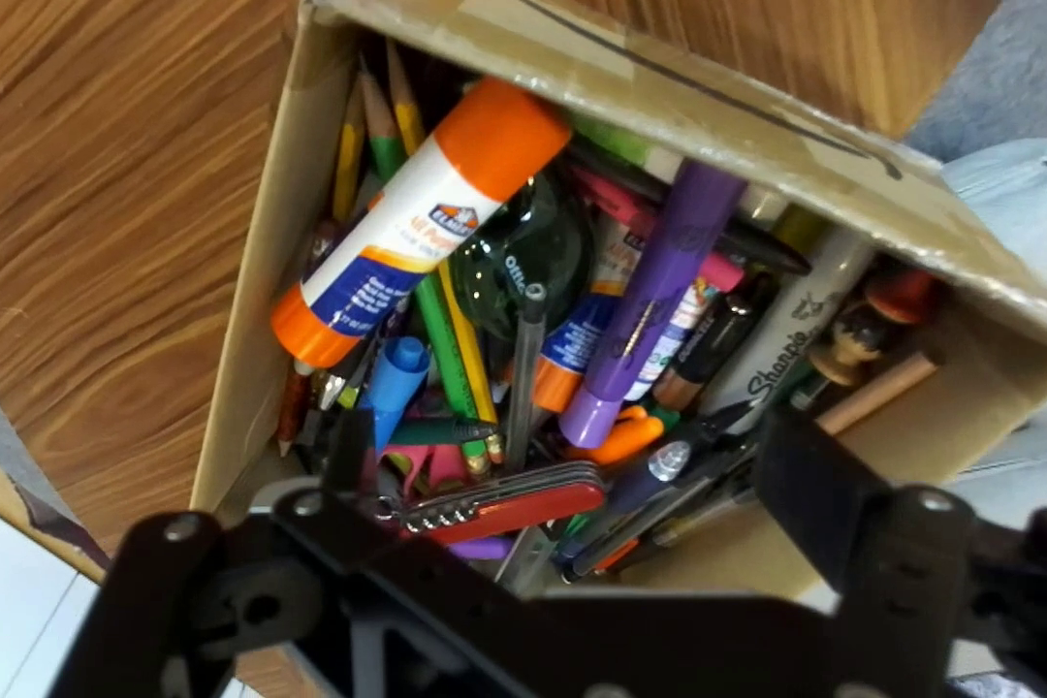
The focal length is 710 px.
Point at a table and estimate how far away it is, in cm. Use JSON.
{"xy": [71, 223], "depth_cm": 32.6}
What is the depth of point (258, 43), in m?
0.263
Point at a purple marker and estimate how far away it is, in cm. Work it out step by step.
Position in the image: (649, 301)
Opposite edges: (623, 295), (670, 318)
Size in the image = sqrt((670 - 623)^2 + (318 - 295)^2) = 52 px
Physical size: about 1.6 cm
Depth = focal length * physical size / size in the image = 710 * 1.6 / 52 = 21.8 cm
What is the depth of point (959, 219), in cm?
19.4
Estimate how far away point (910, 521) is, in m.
0.109
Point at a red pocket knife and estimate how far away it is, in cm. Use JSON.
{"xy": [508, 504], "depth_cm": 27.1}
